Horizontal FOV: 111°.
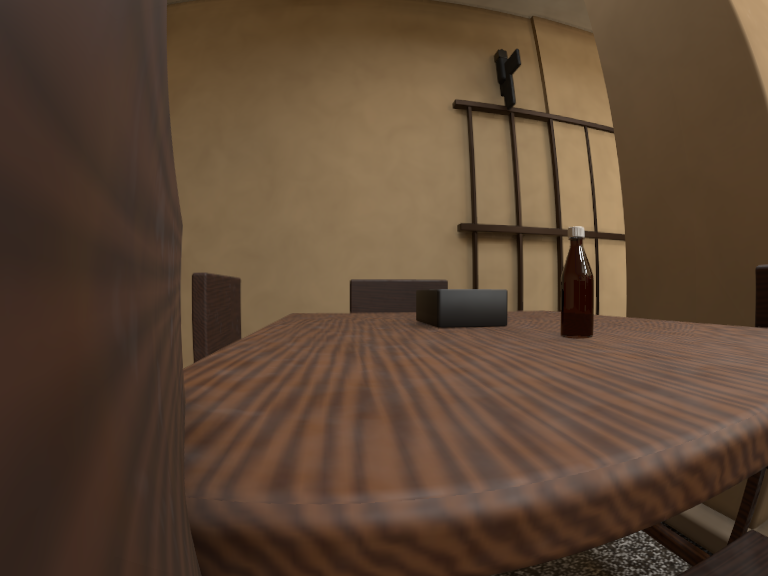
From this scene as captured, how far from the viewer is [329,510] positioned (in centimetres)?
12.7

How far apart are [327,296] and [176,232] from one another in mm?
3213

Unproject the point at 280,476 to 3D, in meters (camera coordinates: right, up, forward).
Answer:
(-0.042, -0.076, 0.145)

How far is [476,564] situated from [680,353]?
410 millimetres

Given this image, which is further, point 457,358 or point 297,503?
point 457,358

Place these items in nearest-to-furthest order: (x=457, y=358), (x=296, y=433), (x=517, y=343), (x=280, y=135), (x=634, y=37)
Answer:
(x=296, y=433) < (x=457, y=358) < (x=517, y=343) < (x=634, y=37) < (x=280, y=135)

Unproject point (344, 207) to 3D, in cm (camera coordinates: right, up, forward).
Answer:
(-34.2, 69.7, 338.4)

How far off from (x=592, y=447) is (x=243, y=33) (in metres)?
4.351

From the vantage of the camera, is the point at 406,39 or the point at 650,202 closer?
the point at 650,202

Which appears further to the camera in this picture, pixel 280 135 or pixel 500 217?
pixel 500 217

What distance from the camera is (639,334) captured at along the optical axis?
590 mm

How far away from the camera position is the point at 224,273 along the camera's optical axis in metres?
3.248

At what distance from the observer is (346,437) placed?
194 mm

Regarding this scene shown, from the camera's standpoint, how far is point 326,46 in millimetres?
3373

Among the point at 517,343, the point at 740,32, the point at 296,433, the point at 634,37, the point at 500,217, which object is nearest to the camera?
the point at 296,433

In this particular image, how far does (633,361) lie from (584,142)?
13.401ft

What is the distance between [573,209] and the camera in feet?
11.793

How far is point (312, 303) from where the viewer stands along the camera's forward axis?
3.342 meters

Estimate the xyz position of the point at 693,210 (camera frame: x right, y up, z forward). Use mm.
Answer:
(1065, 267, 1060)

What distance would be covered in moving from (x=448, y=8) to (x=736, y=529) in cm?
469.0

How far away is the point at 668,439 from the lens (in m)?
0.155

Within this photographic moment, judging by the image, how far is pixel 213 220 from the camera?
323.8 cm

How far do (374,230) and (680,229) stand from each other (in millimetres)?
2568
